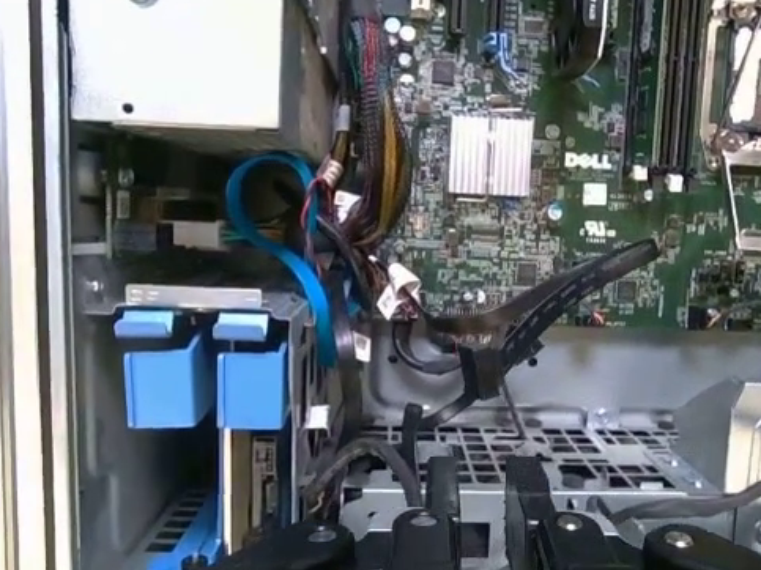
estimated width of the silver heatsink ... 44 millimetres.
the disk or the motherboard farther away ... The motherboard.
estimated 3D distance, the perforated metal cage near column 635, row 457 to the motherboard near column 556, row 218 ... 132 millimetres.
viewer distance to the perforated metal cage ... 324 millimetres.
